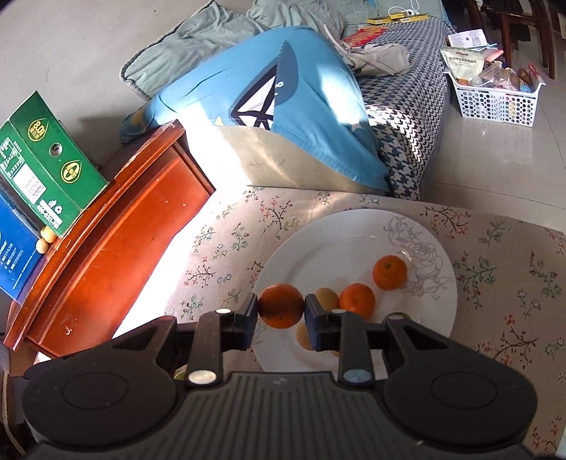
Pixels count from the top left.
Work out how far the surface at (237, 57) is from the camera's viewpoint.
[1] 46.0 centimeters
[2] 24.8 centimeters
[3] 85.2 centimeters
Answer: [2]
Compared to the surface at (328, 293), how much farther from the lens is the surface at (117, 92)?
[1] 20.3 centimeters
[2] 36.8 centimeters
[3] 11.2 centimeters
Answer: [2]
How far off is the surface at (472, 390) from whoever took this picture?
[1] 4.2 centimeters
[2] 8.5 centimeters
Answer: [1]
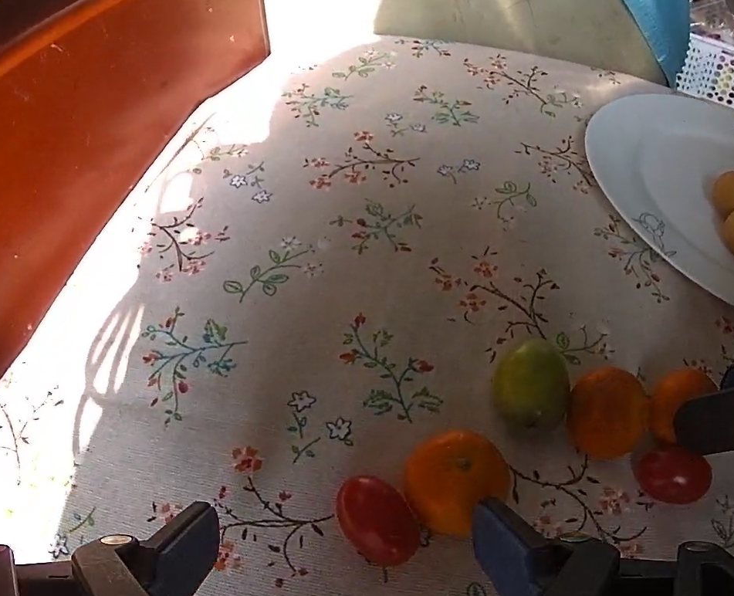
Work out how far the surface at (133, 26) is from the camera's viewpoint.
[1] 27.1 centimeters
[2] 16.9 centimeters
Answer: [1]
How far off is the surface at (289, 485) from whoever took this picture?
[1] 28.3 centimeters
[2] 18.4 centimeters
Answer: [2]
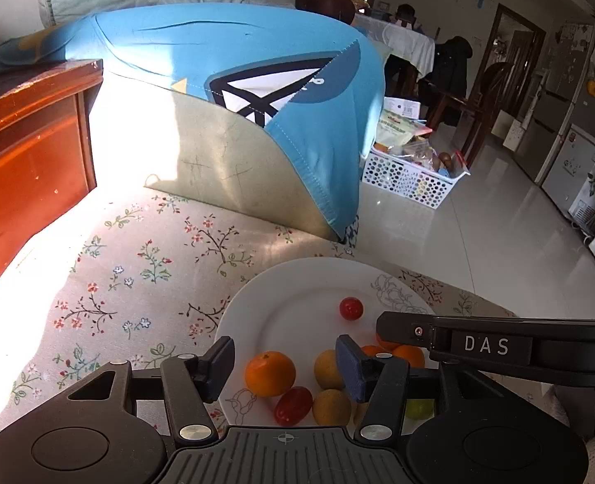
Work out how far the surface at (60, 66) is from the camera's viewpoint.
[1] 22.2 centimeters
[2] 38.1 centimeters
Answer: [1]
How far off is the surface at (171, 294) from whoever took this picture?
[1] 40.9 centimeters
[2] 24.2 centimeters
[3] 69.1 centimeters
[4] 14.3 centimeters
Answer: [2]
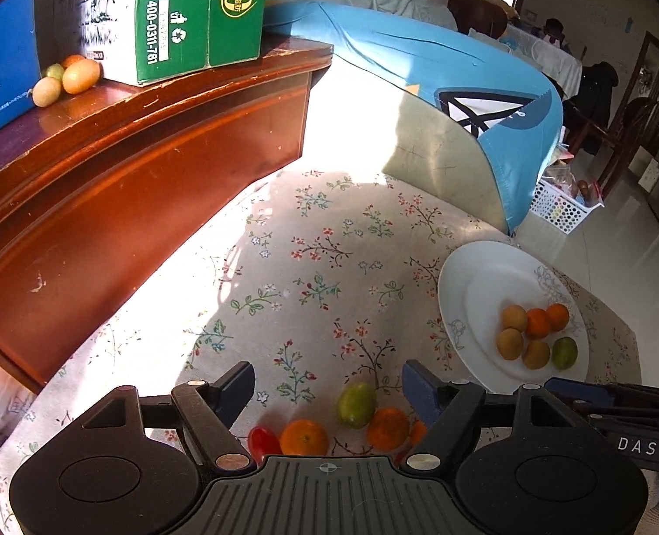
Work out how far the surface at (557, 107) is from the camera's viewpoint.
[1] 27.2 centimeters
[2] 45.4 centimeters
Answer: [1]
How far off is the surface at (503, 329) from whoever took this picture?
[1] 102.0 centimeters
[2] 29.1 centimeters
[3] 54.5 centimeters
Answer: [2]
